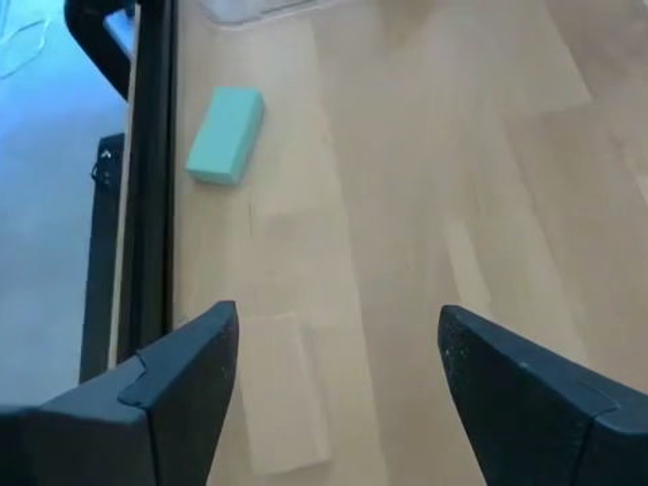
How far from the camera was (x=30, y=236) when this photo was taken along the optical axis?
1.17 metres

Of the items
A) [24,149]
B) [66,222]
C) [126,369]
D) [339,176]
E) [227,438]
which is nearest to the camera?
[126,369]

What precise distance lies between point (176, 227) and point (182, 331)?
17.3cm

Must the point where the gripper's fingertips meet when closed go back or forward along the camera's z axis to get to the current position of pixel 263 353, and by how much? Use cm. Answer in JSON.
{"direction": "forward", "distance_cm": 9.9}

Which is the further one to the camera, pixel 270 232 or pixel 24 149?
pixel 24 149

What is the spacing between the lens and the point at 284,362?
0.20 m

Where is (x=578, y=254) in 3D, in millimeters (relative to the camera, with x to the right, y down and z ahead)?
(118, 5, 208)

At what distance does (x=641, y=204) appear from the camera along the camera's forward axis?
21.4 centimetres

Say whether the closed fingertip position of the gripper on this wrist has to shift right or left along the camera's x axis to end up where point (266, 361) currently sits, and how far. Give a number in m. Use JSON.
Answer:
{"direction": "left", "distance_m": 0.032}

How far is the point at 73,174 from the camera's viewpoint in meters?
1.25

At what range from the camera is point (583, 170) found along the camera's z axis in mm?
226

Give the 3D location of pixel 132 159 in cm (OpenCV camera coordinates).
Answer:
(-11.4, -4.9, 25.4)

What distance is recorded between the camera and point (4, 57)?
5.124 ft

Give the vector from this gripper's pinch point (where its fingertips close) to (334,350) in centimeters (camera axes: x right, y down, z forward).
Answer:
(0.0, 3.0, 9.5)

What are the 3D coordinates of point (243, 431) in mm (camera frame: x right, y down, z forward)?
(-37, 85, 195)

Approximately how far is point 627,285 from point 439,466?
0.12 metres

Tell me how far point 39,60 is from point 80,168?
0.59 meters

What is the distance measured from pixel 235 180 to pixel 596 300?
18.9cm

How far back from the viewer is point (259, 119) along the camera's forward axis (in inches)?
10.47

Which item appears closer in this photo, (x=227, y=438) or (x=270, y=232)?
(x=227, y=438)

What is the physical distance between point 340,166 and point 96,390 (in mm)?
201

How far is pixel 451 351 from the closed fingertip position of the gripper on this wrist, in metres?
0.03

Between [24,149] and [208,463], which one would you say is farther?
[24,149]

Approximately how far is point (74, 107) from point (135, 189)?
4.580ft

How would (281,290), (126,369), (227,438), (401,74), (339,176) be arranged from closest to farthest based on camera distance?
(126,369) → (227,438) → (281,290) → (339,176) → (401,74)

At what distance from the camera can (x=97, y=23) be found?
315 millimetres

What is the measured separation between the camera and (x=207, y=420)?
3.13 inches
